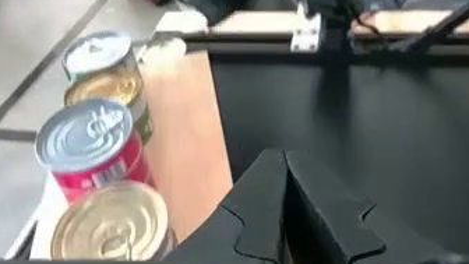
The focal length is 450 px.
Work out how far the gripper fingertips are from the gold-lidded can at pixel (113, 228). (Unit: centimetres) 24.9 centimetres
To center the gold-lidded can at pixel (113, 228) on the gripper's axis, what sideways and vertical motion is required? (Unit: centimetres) left 10.5 centimetres; down 14.6 centimetres
